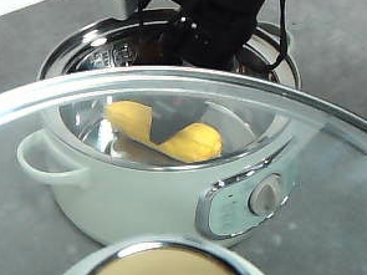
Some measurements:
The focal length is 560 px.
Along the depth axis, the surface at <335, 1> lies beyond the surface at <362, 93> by 6.6 in.
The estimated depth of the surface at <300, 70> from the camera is 29.8 in.
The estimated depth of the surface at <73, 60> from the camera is 21.3 in.
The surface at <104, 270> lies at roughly 4.2 in from the camera.
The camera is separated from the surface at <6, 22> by 33.2 in.
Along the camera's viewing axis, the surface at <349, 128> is 8.3 in out.
